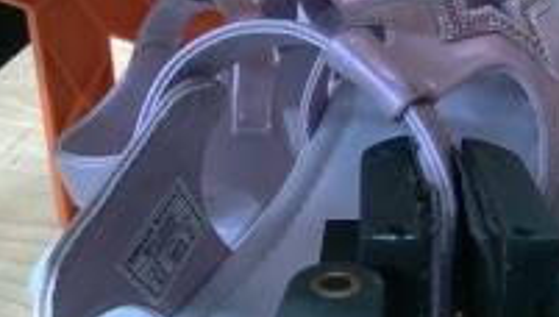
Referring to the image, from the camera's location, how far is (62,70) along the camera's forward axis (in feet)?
0.863

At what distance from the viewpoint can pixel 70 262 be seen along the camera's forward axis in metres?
0.117

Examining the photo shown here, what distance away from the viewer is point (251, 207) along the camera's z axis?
18.1cm

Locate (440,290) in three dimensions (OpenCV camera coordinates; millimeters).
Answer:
(24, 19, 86)

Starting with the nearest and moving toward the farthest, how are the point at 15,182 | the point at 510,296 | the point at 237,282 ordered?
the point at 510,296 < the point at 237,282 < the point at 15,182

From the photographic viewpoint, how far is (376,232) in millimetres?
76

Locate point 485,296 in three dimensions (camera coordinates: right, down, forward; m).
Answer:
(0.027, 0.018, 0.076)

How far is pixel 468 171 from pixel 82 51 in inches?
8.38

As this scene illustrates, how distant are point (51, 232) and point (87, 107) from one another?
0.068 meters

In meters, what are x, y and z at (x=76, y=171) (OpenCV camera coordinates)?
(-0.054, 0.003, 0.177)

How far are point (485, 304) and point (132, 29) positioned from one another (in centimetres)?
24.0

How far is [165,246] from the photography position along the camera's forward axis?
14.9cm

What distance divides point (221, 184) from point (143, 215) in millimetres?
39

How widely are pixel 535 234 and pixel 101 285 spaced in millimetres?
88

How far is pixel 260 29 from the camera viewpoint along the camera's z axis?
0.120 meters

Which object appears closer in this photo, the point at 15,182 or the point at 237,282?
the point at 237,282

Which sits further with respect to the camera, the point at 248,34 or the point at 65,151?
the point at 65,151

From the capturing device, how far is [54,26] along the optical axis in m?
0.260

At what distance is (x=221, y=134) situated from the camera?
0.566 ft

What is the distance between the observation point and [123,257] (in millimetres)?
135

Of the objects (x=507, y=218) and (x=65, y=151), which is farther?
(x=65, y=151)

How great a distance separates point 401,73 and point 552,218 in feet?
0.115

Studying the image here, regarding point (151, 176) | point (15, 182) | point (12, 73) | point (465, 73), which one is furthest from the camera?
point (12, 73)
